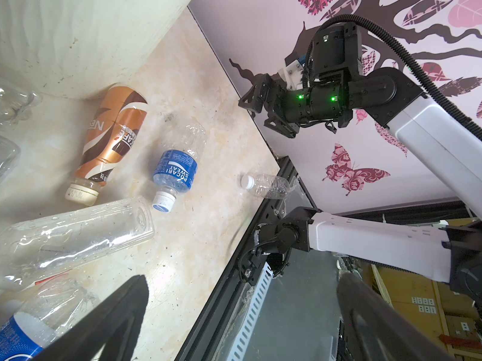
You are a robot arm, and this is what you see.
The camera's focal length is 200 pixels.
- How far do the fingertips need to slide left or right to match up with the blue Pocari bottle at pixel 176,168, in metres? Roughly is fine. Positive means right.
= -0.10
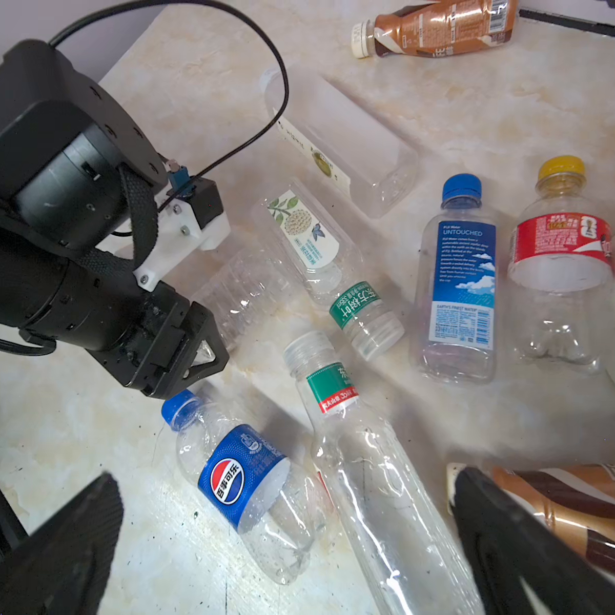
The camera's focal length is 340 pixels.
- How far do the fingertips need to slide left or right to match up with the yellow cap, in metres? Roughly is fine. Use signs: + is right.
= 0.22
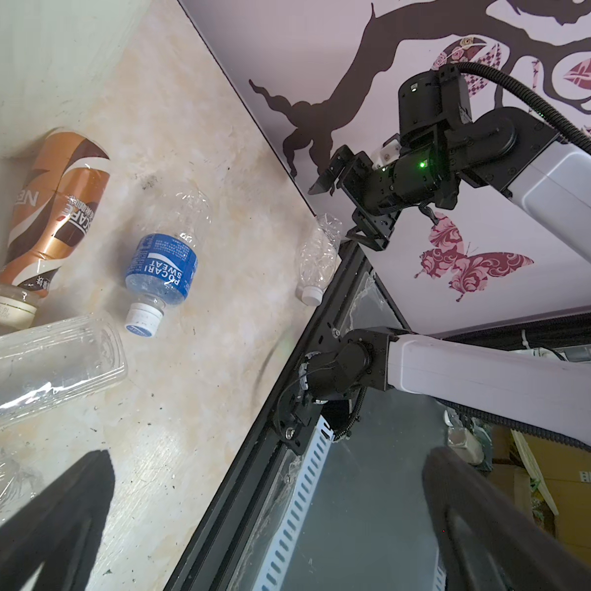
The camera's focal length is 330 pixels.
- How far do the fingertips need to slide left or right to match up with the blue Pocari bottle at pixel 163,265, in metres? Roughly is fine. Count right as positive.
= -0.10
